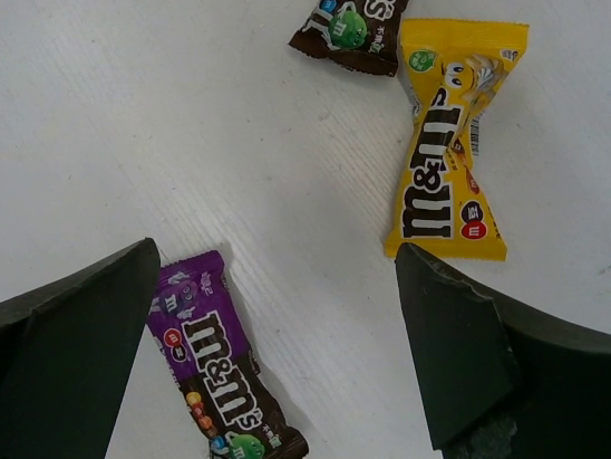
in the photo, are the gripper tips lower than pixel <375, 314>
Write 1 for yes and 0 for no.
0
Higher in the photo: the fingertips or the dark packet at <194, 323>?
the fingertips
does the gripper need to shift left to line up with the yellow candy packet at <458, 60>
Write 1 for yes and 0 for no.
0
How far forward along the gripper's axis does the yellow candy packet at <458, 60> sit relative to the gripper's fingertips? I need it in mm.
approximately 114 mm
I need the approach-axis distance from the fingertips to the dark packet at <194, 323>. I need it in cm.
approximately 2.3 cm
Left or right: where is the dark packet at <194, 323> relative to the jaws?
left
